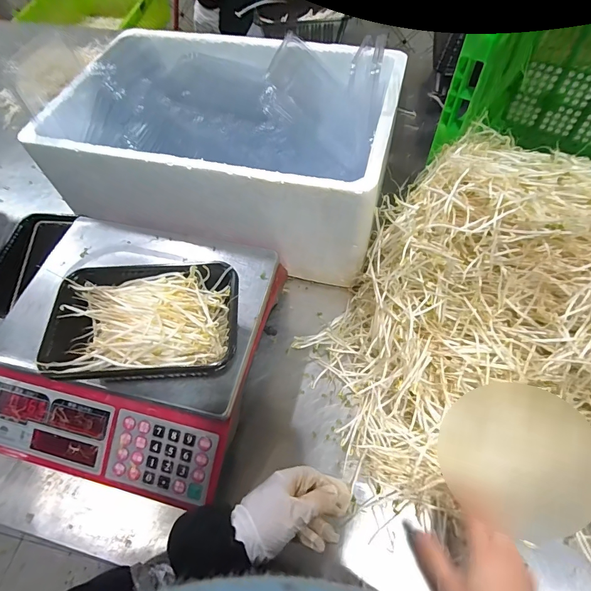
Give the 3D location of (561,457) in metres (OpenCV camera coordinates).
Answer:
(0.282, 0.171, 0.400)

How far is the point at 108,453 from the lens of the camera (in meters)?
0.419

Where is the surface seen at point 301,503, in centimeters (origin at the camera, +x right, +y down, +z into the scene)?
(0.6, 19.3, 35.1)

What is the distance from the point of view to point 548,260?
16.01 inches

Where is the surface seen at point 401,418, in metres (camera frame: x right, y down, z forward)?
(0.129, 0.150, 0.459)

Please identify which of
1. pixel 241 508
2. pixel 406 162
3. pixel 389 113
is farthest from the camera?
pixel 406 162

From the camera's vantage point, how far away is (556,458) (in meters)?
0.402

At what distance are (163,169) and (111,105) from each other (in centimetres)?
9.7

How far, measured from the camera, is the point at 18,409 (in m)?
0.440

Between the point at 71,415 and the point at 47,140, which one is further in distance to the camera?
the point at 47,140

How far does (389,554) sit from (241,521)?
175mm

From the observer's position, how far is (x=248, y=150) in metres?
0.576

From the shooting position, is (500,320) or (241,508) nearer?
(241,508)

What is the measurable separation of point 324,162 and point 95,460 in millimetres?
497

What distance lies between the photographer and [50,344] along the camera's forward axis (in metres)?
0.363

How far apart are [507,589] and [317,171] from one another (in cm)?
52.0

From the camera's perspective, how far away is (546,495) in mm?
406

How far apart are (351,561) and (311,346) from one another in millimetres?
248

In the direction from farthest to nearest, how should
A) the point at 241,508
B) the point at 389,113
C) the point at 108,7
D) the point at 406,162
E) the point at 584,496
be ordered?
the point at 108,7 → the point at 406,162 → the point at 389,113 → the point at 584,496 → the point at 241,508

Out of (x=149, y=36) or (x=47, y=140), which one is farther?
(x=149, y=36)

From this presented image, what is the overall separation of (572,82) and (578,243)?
0.450 metres

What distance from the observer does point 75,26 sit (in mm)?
1385

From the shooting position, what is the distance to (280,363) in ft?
1.737
